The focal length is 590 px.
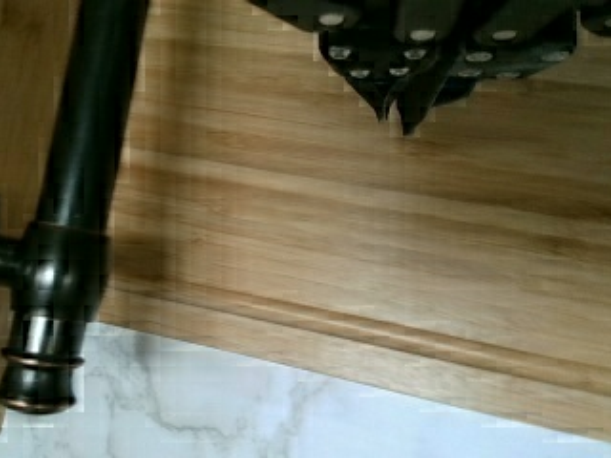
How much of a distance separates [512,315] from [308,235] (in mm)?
84

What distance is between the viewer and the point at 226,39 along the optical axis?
257mm

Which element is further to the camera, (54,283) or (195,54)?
(195,54)

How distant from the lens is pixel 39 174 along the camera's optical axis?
24.4 centimetres

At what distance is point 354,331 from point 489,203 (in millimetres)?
72

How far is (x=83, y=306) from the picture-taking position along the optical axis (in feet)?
0.589

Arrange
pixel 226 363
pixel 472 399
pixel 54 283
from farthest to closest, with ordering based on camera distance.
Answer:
pixel 226 363 > pixel 472 399 > pixel 54 283

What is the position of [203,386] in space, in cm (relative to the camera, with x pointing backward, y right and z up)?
(-25.9, -4.5, -6.9)

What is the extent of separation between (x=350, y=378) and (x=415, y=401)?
30 millimetres

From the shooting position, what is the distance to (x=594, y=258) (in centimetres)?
22.0

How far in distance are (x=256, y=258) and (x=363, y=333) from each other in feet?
0.174

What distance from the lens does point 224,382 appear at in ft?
0.845

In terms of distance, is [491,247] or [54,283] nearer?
[54,283]

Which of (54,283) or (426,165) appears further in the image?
(426,165)

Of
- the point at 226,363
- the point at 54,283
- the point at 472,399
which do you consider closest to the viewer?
the point at 54,283

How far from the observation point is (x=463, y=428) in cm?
23.6

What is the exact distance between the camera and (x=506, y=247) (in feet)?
0.744

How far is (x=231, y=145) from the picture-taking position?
252 mm

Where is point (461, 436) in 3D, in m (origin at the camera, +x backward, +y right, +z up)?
(-0.236, 0.061, -0.081)

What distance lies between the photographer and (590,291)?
21.9cm

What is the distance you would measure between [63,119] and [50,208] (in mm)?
29

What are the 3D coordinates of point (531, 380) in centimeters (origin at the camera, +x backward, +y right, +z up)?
(-22.1, 8.3, -5.6)

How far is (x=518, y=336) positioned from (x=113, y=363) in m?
0.174
